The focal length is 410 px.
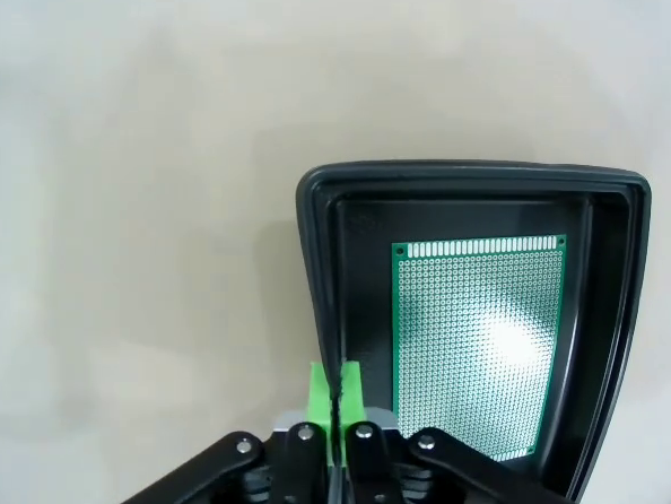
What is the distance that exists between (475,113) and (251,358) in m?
0.138

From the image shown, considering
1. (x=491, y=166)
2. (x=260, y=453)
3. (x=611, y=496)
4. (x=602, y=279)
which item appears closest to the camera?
(x=260, y=453)

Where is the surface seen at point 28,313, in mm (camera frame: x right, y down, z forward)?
(-154, 30, 162)

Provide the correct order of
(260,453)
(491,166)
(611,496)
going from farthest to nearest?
(611,496) > (491,166) > (260,453)

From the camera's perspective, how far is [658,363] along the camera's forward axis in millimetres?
178

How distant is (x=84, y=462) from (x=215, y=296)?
0.142 meters

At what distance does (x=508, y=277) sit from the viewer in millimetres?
153

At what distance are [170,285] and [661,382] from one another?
27.6 centimetres

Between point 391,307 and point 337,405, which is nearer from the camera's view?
point 337,405

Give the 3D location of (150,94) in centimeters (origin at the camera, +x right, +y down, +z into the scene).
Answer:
(-7.4, -6.4, 14.4)

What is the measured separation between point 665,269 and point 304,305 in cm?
18.9

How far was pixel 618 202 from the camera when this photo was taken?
0.131m

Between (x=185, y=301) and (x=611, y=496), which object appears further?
(x=611, y=496)

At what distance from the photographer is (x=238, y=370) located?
0.557 feet

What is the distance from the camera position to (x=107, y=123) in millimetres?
146

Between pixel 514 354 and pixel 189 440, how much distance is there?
0.158 metres

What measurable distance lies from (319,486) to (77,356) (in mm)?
147

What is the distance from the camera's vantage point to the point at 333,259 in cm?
14.4

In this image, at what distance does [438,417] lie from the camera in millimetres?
164

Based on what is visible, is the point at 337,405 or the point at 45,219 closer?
the point at 337,405

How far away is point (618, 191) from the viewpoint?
125 mm

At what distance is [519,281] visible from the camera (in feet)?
0.502

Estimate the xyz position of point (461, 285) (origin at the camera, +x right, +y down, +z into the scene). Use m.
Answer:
(0.049, 0.013, 0.153)
